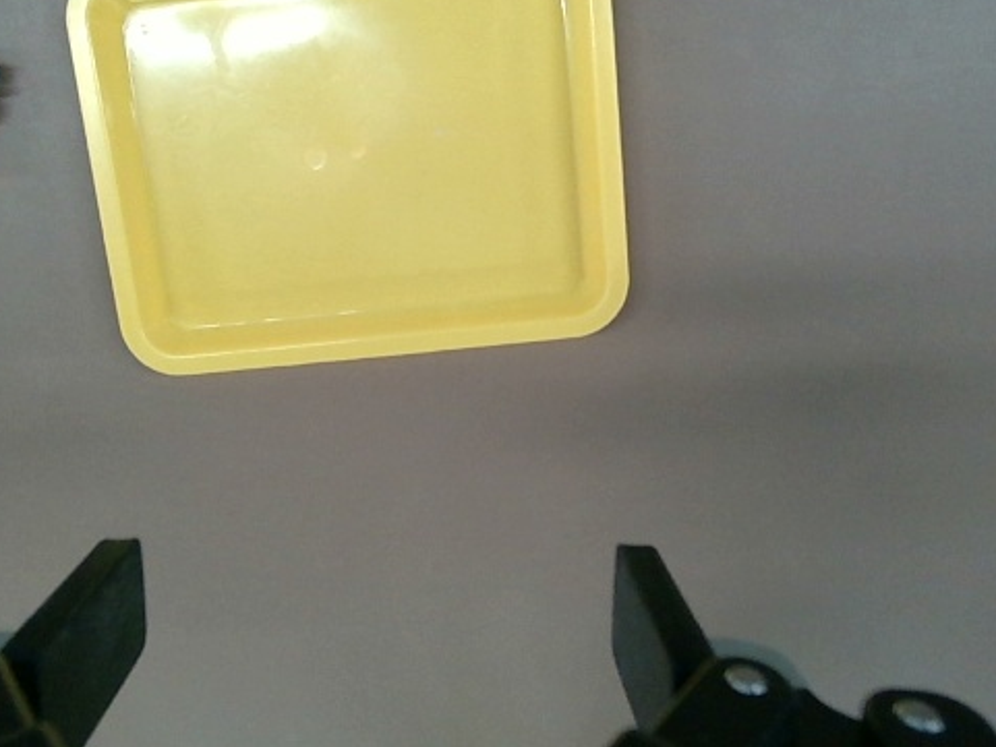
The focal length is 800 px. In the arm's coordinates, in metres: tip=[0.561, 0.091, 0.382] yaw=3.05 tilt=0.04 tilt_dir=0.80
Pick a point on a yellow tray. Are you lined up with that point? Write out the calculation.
Yellow tray: pixel (355, 131)
Where the gripper would land: (433, 273)
Offset right in the picture ≈ -0.050 m
Offset up in the picture ≈ 0.097 m
Picture right, in the arm's axes = (cos(yaw), sin(yaw)) = (cos(3.05), sin(3.05)) = (-0.996, 0.091)
Picture up, in the arm's axes = (-sin(yaw), cos(yaw)) = (-0.091, -0.996)
Move = offset right × picture right + offset up × picture up = -0.050 × (-0.996, 0.091) + 0.097 × (-0.091, -0.996) = (0.041, -0.101) m
Goal = tip + move = (0.561, 0.091) + (0.041, -0.101) = (0.602, -0.010) m
Length of the move = √(0.041² + (-0.101)²) = 0.109 m
Lined up (within 0.02 m)? 0.109 ≥ 0.02, so no
